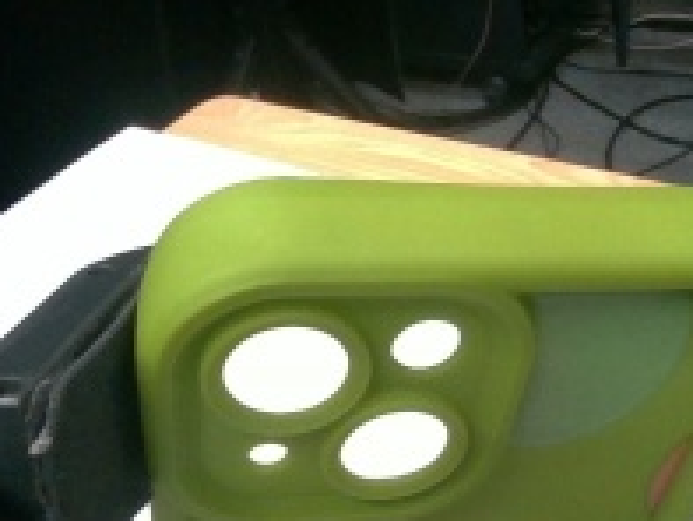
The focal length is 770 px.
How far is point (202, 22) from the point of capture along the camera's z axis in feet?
5.037

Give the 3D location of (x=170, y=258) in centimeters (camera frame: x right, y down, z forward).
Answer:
(-1.7, 0.0, 7.5)

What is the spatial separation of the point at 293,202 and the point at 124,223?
47.6 centimetres

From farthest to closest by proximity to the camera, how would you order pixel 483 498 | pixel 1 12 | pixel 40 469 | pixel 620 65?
pixel 620 65, pixel 1 12, pixel 483 498, pixel 40 469

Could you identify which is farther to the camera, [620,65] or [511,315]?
[620,65]

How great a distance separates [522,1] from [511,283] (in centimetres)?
167.6

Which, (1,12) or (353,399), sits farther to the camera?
(1,12)

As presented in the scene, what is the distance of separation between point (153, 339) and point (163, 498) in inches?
0.87

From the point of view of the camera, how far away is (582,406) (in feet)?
0.281

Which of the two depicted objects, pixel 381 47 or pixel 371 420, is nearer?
pixel 371 420

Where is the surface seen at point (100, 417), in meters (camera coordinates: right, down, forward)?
(-0.023, 0.015, 0.074)

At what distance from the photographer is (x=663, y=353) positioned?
82 mm

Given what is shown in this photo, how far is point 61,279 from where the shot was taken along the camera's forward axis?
19.35 inches

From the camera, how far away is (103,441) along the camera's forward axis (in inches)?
2.95

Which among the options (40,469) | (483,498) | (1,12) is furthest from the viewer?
(1,12)

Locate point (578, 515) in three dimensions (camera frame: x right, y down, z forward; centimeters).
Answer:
(3.0, 3.3, 9.7)

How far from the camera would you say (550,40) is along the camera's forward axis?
1.771m

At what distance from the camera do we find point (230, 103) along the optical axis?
0.670 m

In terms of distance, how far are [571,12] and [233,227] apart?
194.3cm

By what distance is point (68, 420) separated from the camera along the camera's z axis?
0.069 metres

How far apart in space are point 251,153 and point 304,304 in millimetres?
532

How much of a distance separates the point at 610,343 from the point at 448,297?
21mm

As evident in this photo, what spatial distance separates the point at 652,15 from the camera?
1.973 metres
